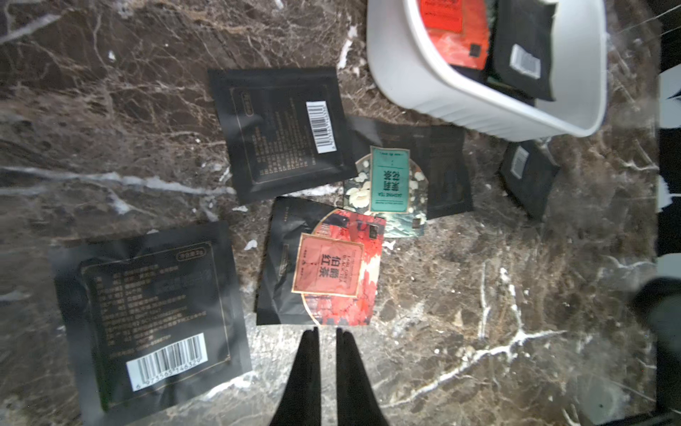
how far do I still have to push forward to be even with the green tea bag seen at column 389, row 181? approximately 118 mm
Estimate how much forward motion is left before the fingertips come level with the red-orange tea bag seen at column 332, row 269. approximately 71 mm
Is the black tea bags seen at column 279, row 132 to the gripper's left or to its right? left
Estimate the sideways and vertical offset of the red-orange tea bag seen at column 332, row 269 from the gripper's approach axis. 2 mm left; 26 mm down
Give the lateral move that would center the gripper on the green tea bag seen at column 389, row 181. 44 mm right
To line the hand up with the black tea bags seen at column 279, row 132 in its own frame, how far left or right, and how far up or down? 37 mm left; 57 mm up
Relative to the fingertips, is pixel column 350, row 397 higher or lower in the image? lower
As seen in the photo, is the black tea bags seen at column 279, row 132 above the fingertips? yes
